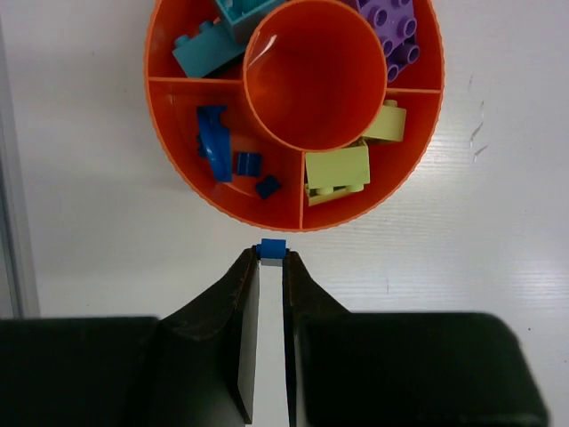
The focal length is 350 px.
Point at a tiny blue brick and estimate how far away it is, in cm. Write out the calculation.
Pixel: (271, 248)
Endpoints: (256, 248), (285, 248)
Size in pixels = 285 - 256 = 29 px
Real size ≈ 1.2 cm
Distance = focal length * real size / size in pixels = 350 * 1.2 / 29 = 14.5 cm
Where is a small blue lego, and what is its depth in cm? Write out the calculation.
Pixel: (250, 162)
Endpoints: (237, 163), (260, 165)
Size in pixels = sqrt((260 - 237)^2 + (165 - 163)^2) = 23 px
Real size ≈ 1.5 cm
Distance = focal length * real size / size in pixels = 350 * 1.5 / 23 = 22.8 cm
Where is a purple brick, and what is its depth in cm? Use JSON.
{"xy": [392, 20], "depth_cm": 16.8}
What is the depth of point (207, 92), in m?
0.20
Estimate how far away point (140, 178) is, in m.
0.26
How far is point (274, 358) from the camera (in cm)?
31.1
